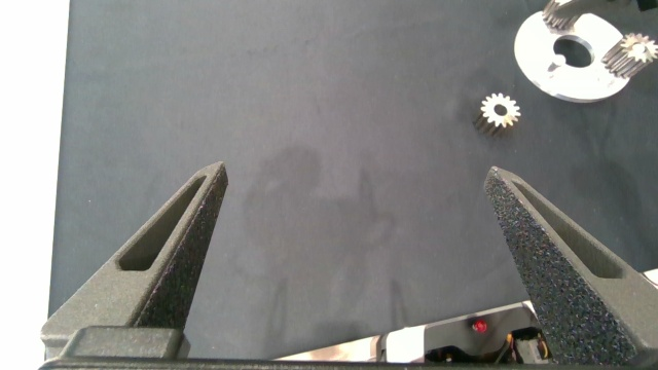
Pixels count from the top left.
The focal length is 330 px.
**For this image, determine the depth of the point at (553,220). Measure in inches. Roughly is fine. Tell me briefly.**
The point at (553,220) sits 4 in from the camera.

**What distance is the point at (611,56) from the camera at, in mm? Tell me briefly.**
The point at (611,56) is at a depth of 397 mm.

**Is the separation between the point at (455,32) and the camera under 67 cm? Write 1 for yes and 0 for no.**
1

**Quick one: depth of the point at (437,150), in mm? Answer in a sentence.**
Looking through the camera, the point at (437,150) is about 373 mm away.

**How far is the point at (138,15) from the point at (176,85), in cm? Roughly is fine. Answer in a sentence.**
In the real scene, the point at (138,15) and the point at (176,85) are separated by 13 cm, point to point.

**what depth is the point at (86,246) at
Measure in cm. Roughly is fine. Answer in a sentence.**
The camera sees the point at (86,246) at a depth of 33 cm.

